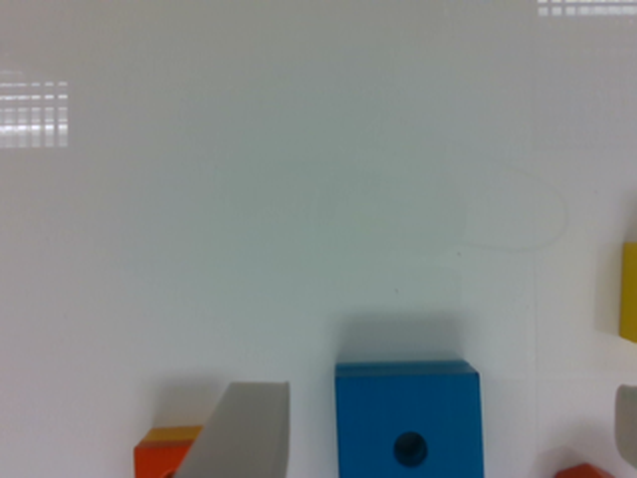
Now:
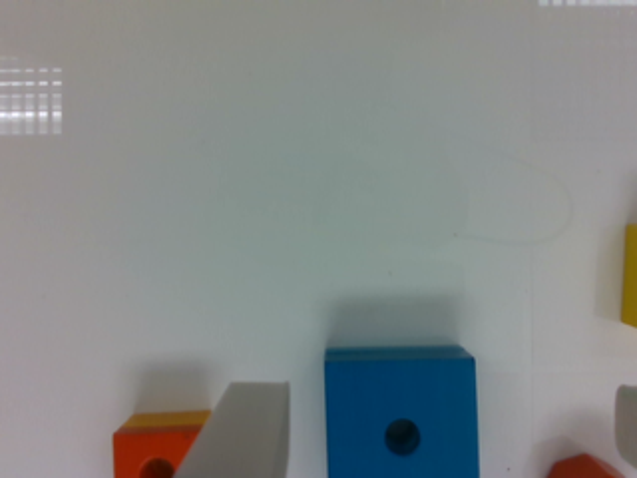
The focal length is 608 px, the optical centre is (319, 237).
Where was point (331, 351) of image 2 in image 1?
[341, 367]
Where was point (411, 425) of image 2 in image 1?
[418, 437]
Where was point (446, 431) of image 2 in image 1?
[452, 443]
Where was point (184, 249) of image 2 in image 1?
[198, 270]
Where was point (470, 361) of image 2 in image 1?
[475, 376]
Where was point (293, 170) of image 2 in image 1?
[302, 192]
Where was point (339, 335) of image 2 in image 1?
[348, 351]
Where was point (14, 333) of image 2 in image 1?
[37, 352]
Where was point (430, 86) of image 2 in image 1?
[433, 111]
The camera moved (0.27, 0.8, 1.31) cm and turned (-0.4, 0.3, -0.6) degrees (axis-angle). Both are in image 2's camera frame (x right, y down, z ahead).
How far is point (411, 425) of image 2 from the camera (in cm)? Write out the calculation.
Same point in image 1: (418, 437)
Lens distortion: small
Without the rotation = (418, 437) rotated by (0.4, -0.3, 0.6) degrees = (412, 433)
Parallax in y = 433 - 425 = 8 px, too small to triangulate
Depth by eye ≈ 29.1 cm
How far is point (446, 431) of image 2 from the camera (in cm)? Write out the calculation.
Same point in image 1: (452, 443)
Lens distortion: small
Without the rotation = (452, 443) rotated by (0.4, -0.3, 0.6) degrees = (446, 439)
Parallax in y = 439 - 431 = 8 px, too small to triangulate
Depth by eye ≈ 27.7 cm
